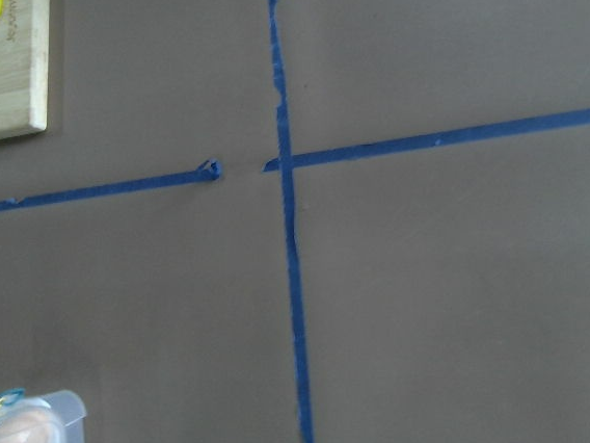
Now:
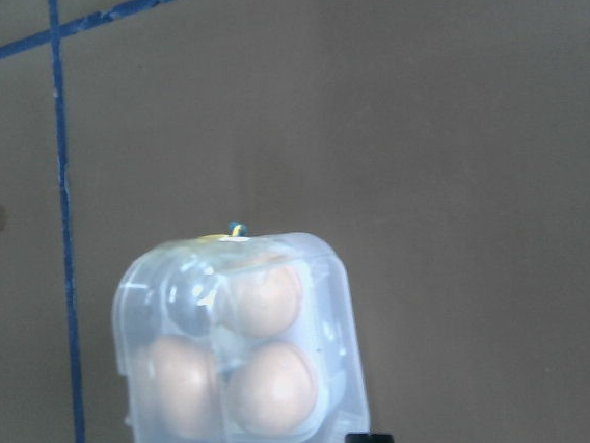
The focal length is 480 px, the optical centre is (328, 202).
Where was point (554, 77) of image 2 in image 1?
[210, 301]
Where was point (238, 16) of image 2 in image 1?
[37, 229]
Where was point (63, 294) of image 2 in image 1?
out of view
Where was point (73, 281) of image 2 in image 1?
out of view
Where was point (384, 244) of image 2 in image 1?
[115, 399]
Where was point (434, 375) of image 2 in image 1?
out of view
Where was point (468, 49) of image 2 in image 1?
[167, 276]
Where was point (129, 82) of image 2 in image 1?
out of view
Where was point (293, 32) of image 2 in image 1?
[70, 247]
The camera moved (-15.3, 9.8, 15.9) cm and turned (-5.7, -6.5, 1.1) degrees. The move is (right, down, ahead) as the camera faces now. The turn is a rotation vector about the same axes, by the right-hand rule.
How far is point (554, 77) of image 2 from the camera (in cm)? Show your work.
Same point in image 1: (210, 301)
Lens distortion: small
Without the rotation = (210, 301) rotated by (5.7, 6.5, -1.1) degrees = (269, 252)
Parallax in x = 269 - 554 = -285 px
Pixels from centre = 269 - 328 = -59 px
Depth = (focal length * move right - pixels from centre * move ahead) / parallax = (480 * (-15.3) - (-59) * 15.9) / (-285) = (-7344 - (-938.1)) / (-285) = -6405.9 / (-285) = 22.5 cm
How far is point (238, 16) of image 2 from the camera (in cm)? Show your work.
Same point in image 1: (37, 229)
Lens distortion: small
Without the rotation = (37, 229) rotated by (5.7, 6.5, -1.1) degrees = (107, 186)
Parallax in y = 186 - 16 = 170 px
Pixels from centre = 186 - 202 = -16 px
Depth = (focal length * move down - pixels from centre * move ahead) / parallax = (480 * 9.8 - (-16) * 15.9) / 170 = (4704 - (-254.4)) / 170 = 4958.4 / 170 = 29.2 cm
